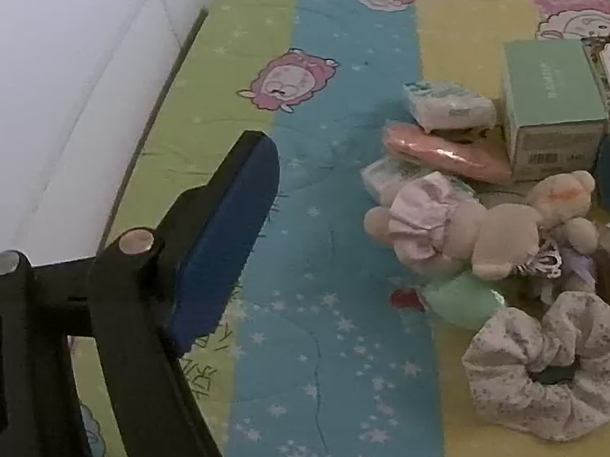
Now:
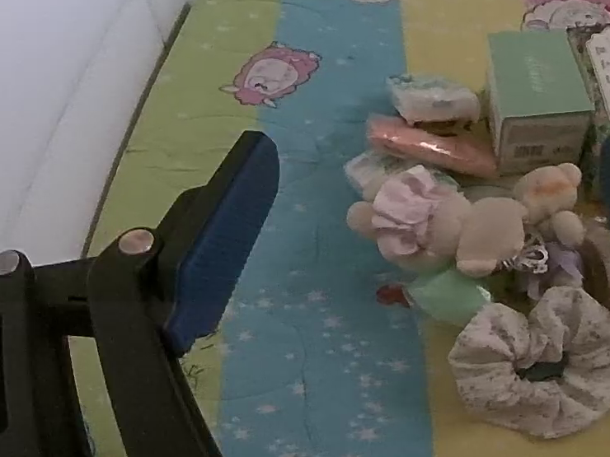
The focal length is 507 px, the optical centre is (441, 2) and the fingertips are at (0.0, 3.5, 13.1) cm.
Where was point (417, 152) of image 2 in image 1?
[433, 159]
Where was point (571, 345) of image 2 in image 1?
[583, 349]
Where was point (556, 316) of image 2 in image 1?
[569, 320]
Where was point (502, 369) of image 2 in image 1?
[515, 372]
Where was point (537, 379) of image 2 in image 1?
[549, 382]
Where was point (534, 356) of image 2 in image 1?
[547, 359]
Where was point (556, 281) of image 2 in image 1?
[568, 285]
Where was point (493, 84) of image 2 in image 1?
[508, 92]
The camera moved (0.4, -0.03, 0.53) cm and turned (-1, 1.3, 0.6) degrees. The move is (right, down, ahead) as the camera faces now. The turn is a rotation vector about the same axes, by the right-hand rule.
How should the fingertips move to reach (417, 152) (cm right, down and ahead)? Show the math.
Same point in image 1: (433, 159)
Lens distortion: small
Corrected for the turn = (433, 159) rotated by (1, -1.3, -0.6) degrees = (423, 150)
Disparity in x = 423 - 417 = 6 px, too small to triangulate
Estimated depth ≈ 33.4 cm
Right of the camera ≈ -1.7 cm
Down from the camera ≈ 10.3 cm
From the fingertips = (right, down, depth) - fingertips = (-1.7, 10.3, 33.4) - (0.0, 3.5, 13.1) = (-1.7, 6.8, 20.3) cm
Between the fingers? no
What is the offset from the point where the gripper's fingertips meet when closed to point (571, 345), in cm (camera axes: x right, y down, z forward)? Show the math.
Same point in image 1: (583, 349)
Lens distortion: too large to triangulate
Estimated depth ≈ 22.6 cm
Right of the camera ≈ 7.2 cm
Down from the camera ≈ 19.0 cm
From the fingertips = (right, down, depth) - fingertips = (7.2, 19.0, 22.6) - (0.0, 3.5, 13.1) = (7.2, 15.5, 9.5) cm
Between the fingers? no
